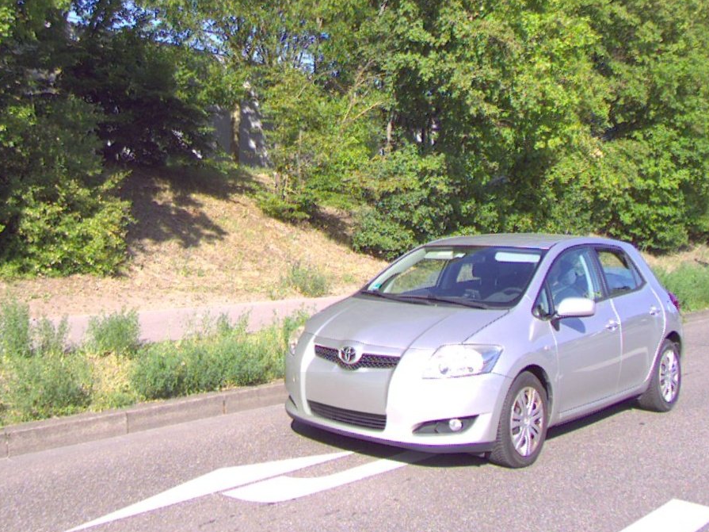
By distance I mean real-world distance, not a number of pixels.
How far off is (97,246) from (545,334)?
7.68 metres

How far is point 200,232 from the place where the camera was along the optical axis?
14907 millimetres

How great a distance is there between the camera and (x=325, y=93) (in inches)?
903

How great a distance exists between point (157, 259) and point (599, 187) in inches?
573

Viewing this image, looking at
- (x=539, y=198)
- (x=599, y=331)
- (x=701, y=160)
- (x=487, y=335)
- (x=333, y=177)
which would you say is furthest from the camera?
(x=701, y=160)

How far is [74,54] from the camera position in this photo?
15496 millimetres

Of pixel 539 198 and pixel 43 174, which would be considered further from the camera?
pixel 539 198

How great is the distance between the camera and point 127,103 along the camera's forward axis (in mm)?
15942

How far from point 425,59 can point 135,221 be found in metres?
6.64

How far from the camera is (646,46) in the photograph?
28.8 m

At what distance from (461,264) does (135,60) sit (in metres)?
9.55

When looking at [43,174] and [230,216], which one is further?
[230,216]

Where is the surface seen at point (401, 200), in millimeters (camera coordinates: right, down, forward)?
(954, -1383, 17740)

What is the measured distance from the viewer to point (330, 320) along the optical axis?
595cm

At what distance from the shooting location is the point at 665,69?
1064 inches

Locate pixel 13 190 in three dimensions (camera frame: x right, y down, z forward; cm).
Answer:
(-482, -102, 1046)

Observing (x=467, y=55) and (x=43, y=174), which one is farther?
(x=467, y=55)

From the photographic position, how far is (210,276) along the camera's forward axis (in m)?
13.2

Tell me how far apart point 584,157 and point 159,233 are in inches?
464

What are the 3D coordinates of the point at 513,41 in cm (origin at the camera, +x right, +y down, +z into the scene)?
(300, -420, 1607)

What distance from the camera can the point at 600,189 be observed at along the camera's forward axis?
22.9m

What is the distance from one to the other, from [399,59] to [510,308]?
460 inches

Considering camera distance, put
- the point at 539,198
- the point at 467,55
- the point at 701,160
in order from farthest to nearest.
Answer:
the point at 701,160 > the point at 539,198 > the point at 467,55
